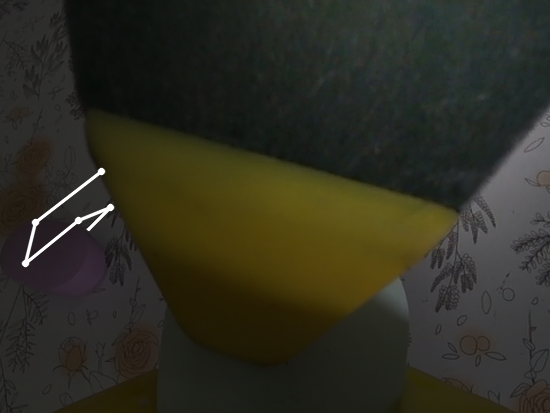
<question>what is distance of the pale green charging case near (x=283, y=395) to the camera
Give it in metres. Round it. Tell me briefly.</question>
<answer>Around 0.07 metres.</answer>
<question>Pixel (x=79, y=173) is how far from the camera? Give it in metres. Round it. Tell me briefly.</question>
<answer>That's 0.30 metres.</answer>
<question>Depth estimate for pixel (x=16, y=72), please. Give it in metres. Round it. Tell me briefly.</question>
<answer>Roughly 0.37 metres.</answer>
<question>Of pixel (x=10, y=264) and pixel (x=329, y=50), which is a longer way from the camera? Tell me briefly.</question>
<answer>Pixel (x=10, y=264) is deeper.</answer>
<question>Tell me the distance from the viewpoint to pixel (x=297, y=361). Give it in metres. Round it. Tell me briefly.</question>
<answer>0.07 metres or so.</answer>
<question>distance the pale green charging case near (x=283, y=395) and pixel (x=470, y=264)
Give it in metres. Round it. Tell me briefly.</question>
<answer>About 0.18 metres.</answer>
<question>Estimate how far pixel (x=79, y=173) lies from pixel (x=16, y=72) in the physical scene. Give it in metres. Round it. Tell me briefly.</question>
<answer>The distance is about 0.14 metres.</answer>
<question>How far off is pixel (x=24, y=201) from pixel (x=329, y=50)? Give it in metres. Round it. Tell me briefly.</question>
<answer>~0.32 metres</answer>
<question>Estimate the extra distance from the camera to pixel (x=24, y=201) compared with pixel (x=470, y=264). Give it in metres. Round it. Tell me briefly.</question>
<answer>Roughly 0.08 metres.</answer>
